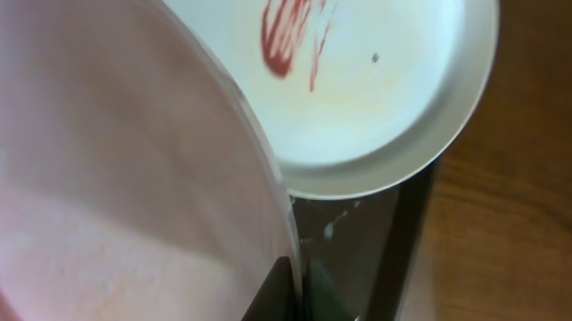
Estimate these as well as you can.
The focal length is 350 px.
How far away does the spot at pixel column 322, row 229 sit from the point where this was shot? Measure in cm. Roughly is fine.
Looks like 21 cm.

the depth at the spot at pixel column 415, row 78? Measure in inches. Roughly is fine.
About 8 in from the camera.

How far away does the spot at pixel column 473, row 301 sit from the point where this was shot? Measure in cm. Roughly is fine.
Estimated at 24 cm.

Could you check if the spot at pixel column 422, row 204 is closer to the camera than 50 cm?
yes

